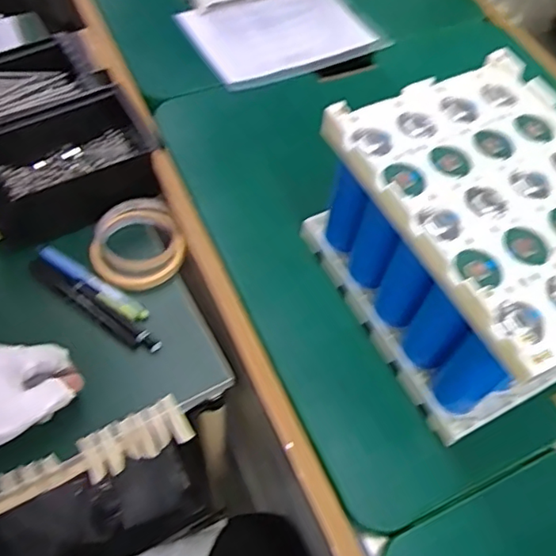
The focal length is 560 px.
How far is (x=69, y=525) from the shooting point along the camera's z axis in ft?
3.02

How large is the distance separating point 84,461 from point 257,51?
532mm

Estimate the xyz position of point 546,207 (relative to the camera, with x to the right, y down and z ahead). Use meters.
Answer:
(0.193, -0.050, 0.406)

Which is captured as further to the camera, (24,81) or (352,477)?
(24,81)

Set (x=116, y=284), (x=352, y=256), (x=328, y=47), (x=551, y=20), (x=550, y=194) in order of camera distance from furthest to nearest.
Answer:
(x=551, y=20) → (x=328, y=47) → (x=116, y=284) → (x=352, y=256) → (x=550, y=194)

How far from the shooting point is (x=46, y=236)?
22.68 inches

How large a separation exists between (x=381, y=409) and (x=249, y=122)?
1.191 ft

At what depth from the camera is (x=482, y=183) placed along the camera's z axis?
0.41 metres

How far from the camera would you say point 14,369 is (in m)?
0.43

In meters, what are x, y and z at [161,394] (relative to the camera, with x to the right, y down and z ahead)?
(-0.105, 0.105, 0.506)

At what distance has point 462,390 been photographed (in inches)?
16.87

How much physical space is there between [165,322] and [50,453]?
0.15 meters

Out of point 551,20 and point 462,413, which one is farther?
point 551,20

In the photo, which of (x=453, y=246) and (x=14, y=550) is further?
(x=14, y=550)

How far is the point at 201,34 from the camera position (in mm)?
734

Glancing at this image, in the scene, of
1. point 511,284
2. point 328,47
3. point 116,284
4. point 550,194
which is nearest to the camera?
point 511,284

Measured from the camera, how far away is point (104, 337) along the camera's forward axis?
535 mm

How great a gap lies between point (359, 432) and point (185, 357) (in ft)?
0.57

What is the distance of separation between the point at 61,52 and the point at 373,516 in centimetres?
58.9

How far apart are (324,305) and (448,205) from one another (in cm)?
16.9

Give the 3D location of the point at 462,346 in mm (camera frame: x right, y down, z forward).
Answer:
(132, 49, 404)

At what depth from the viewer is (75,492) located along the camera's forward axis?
0.94 m

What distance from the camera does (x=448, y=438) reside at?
44.7 cm
